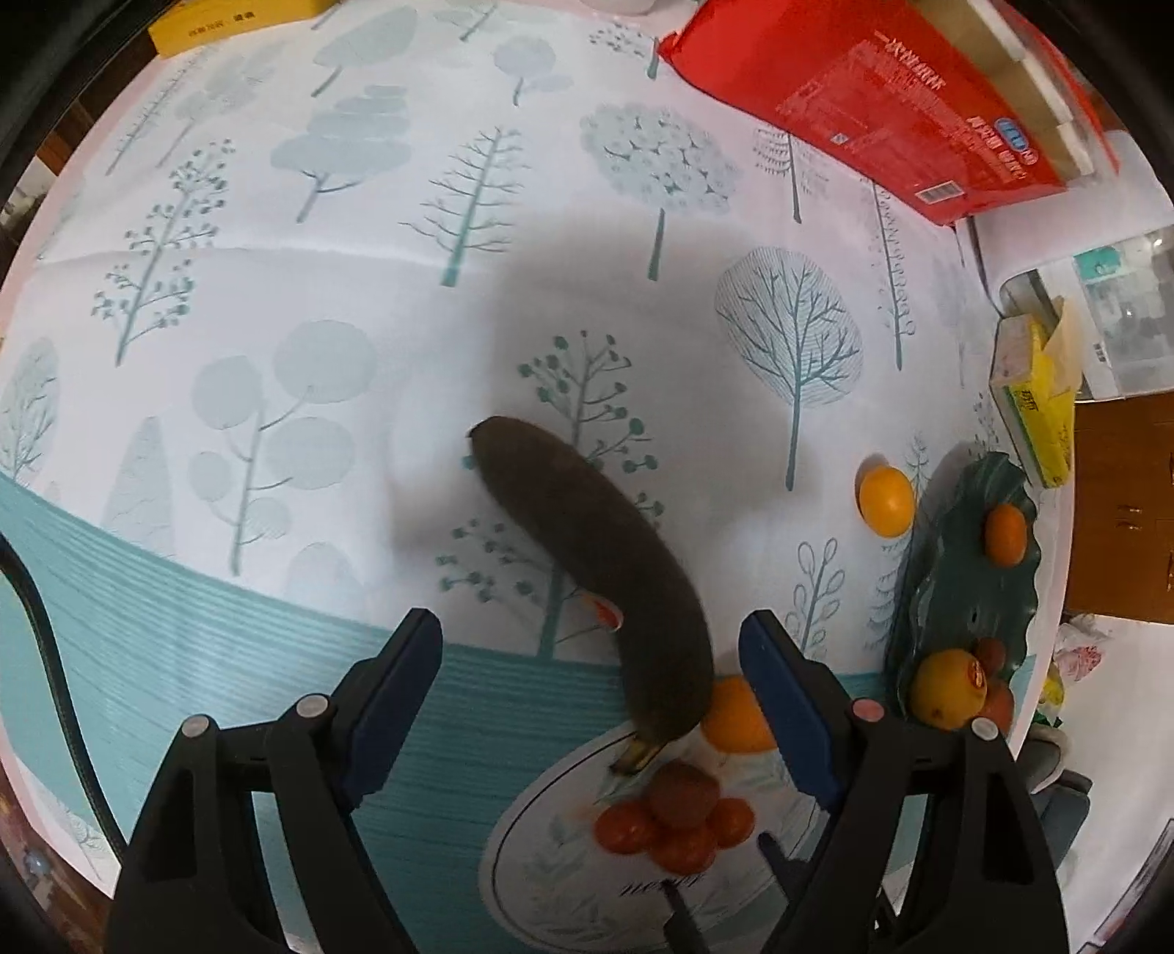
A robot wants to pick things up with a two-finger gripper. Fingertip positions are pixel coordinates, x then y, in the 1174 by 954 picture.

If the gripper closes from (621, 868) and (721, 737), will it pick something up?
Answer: No

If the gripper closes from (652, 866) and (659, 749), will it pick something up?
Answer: Yes

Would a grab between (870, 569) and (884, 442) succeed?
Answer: Yes

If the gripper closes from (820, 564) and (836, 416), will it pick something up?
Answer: No

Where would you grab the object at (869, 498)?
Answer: [[865, 571], [881, 437]]

